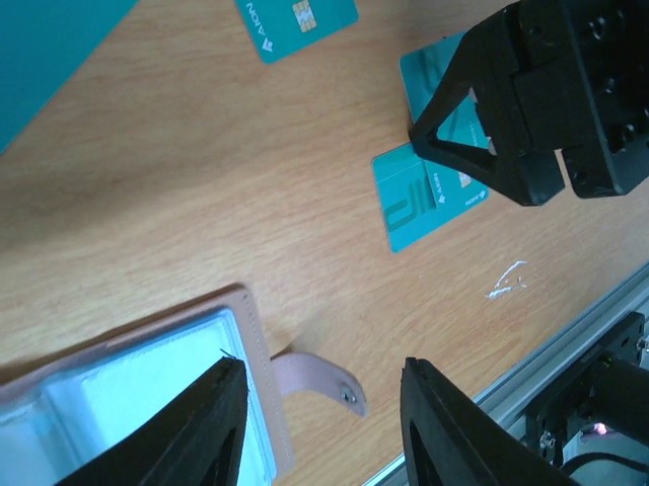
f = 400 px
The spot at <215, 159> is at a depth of 156 mm.
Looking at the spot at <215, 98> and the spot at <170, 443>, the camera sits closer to the spot at <170, 443>.
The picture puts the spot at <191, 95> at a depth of 146 mm.
